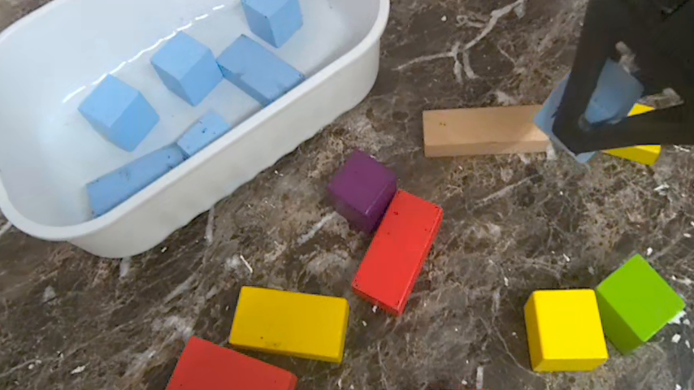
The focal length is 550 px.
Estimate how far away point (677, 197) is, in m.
0.317
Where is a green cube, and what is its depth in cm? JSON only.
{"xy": [639, 302], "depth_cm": 26.2}
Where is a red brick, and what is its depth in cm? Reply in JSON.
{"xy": [397, 252], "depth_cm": 30.2}
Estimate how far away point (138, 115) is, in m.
0.362
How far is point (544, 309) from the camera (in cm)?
26.5
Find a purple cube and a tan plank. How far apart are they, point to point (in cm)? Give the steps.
Purple cube: at (362, 188), depth: about 30.9 cm
Tan plank: at (483, 129), depth: about 33.7 cm
Gap across the image: about 8.0 cm
Depth gap = 33.7 - 30.9 = 2.8 cm
Total distance = sqrt(gap across the image^2 + depth gap^2) = sqrt(8.0^2 + 2.8^2) = 8.5 cm
